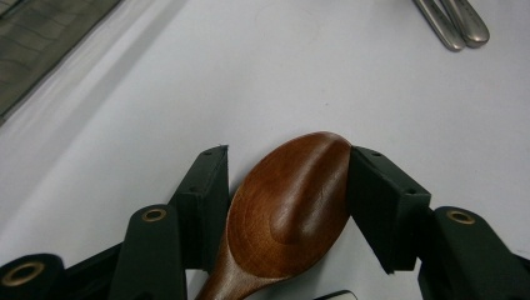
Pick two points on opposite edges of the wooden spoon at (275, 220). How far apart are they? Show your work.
Actual size ≈ 3.7 cm
Endpoints: (230, 204), (334, 241)
Size in pixels = √((334 − 230)² + (241 − 204)²) = 110 px
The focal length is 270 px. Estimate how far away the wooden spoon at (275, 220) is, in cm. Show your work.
Depth = focal length × actual size / size in pixels = 270 × 3.7 / 110 = 9.1 cm
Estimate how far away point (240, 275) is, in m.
0.082
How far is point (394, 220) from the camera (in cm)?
6.7
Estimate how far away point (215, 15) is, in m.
0.162
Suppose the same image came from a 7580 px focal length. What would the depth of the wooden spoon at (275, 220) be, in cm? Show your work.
Depth = focal length × actual size / size in pixels = 7580 × 3.7 / 110 = 255.0 cm
